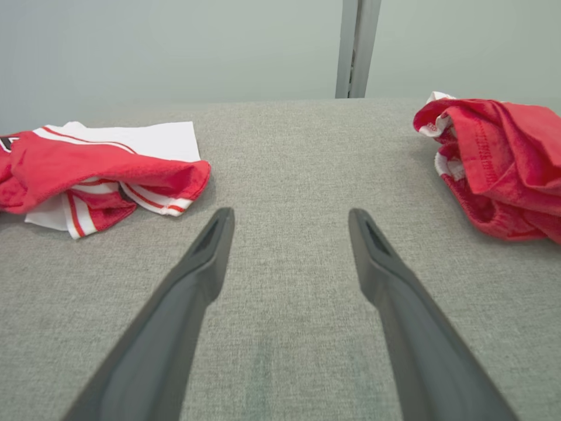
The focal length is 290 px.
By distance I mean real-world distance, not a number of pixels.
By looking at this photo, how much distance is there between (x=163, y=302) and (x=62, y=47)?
2.522 feet

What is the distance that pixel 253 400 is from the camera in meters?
0.140

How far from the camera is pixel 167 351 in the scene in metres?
0.062

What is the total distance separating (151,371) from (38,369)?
0.149 m

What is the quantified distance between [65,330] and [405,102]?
43.1 centimetres

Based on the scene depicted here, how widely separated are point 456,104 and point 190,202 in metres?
0.210

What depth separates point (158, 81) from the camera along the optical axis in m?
0.641

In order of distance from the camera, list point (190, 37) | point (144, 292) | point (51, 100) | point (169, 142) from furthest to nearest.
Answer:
point (51, 100) → point (190, 37) → point (169, 142) → point (144, 292)

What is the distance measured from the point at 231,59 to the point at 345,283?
0.602 metres

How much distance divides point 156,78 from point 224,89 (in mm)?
153

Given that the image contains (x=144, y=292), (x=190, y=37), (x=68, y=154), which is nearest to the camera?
(x=144, y=292)

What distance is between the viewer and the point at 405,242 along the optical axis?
0.197m

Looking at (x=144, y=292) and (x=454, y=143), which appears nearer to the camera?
(x=144, y=292)

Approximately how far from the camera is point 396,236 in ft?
0.659

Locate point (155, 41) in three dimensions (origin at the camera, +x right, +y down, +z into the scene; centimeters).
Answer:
(-26.4, -36.0, 58.7)

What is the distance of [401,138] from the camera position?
0.293 metres

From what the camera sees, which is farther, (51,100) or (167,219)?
(51,100)

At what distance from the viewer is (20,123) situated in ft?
2.237

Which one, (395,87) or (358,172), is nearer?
(358,172)

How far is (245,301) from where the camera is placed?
173 mm

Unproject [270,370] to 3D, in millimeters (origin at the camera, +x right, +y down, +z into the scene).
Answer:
(-5, 82, 148)

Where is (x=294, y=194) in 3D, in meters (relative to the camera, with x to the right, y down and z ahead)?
(0.012, -0.013, 0.234)

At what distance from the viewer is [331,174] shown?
25.1 cm
